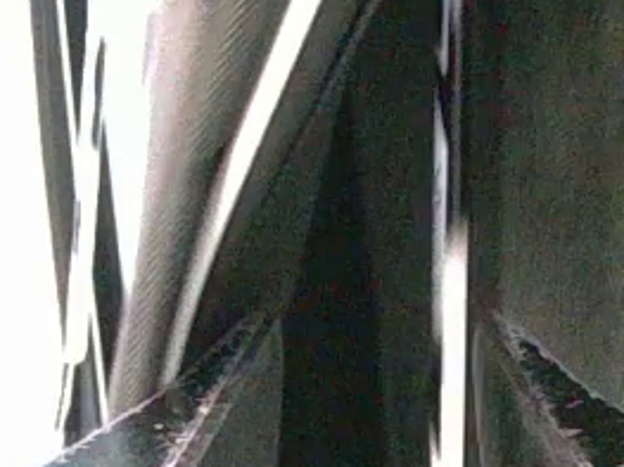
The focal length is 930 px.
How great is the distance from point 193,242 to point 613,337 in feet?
0.303

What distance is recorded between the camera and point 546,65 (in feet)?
0.619

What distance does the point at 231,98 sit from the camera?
11.9cm

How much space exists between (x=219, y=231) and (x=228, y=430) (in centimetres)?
3.6

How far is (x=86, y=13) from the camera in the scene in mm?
384

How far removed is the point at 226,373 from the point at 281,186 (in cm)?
2.7

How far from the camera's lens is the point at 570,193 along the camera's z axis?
18.6 centimetres

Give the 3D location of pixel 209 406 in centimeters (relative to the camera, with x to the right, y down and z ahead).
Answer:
(-1.1, 1.9, 10.3)

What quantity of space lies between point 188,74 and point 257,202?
0.062 ft

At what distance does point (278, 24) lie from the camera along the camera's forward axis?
4.48 inches

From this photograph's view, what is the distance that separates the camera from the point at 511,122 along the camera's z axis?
0.648 feet

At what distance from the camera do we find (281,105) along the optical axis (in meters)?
0.118

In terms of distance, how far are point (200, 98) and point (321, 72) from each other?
0.016m

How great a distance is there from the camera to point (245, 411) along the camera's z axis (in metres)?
0.108

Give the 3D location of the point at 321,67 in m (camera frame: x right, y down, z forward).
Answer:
(0.001, -0.021, 0.116)

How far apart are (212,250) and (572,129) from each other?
0.292 feet

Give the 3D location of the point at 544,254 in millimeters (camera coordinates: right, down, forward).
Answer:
(49, 4, 193)

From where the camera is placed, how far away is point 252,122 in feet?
0.393
